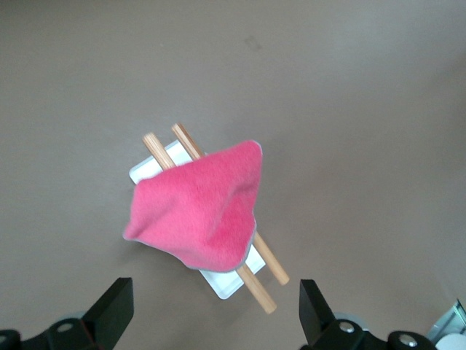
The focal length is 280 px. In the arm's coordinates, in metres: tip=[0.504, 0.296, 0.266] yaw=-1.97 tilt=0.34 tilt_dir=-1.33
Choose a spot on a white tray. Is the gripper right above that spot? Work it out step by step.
White tray: at (223, 284)
Spot straight below the gripper: (191, 253)
Offset right in the image ≈ 0.065 m
Offset up in the image ≈ -0.069 m
Image right, in the arm's axes = (cos(yaw), sin(yaw)) = (cos(-1.97), sin(-1.97)) = (-0.389, -0.921)
Image up, in the arm's axes = (-sin(yaw), cos(yaw)) = (0.921, -0.389)
Move = offset right × image right + offset up × image up = 0.065 × (-0.389, -0.921) + (-0.069) × (0.921, -0.389) = (-0.089, -0.033) m
New position = tip + move = (0.504, 0.296) + (-0.089, -0.033) = (0.415, 0.263) m
Distance to move = √((-0.089)² + (-0.033)²) = 0.095 m
Lined up (within 0.02 m)? 0.095 ≥ 0.02, so no
